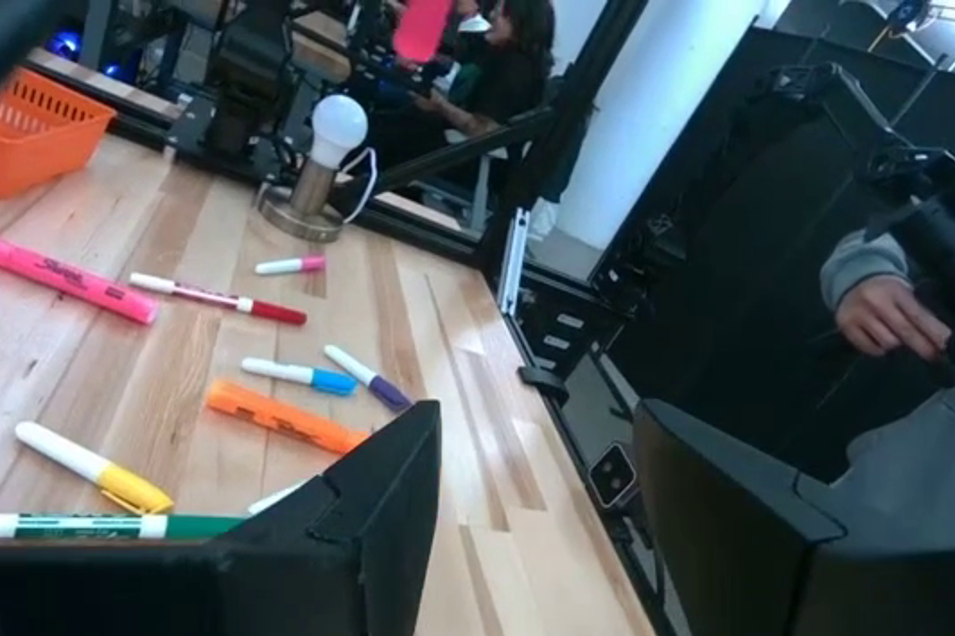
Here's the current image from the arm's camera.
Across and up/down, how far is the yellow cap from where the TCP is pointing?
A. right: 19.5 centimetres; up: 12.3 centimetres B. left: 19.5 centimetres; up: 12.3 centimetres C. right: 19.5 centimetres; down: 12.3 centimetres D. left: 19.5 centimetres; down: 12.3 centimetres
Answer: D. left: 19.5 centimetres; down: 12.3 centimetres
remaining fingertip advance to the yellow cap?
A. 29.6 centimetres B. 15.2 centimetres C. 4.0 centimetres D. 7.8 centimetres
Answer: B. 15.2 centimetres
